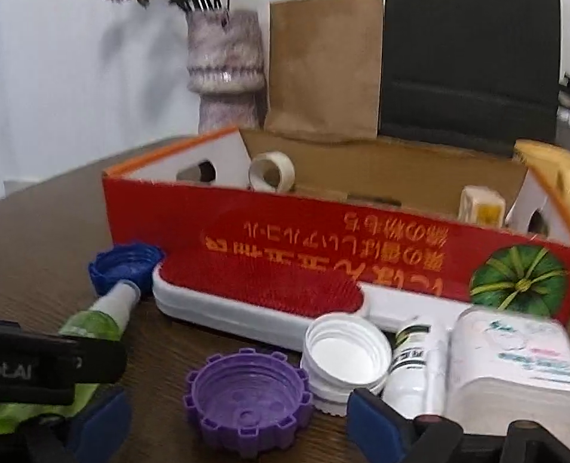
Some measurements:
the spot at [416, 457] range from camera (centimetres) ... 7.5
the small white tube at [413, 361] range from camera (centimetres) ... 18.8
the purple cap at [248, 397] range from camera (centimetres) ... 18.1
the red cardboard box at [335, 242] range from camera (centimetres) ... 26.4
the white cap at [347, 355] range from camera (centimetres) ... 19.4
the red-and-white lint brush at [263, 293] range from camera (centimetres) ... 24.5
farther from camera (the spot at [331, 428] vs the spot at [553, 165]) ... spot at [553, 165]
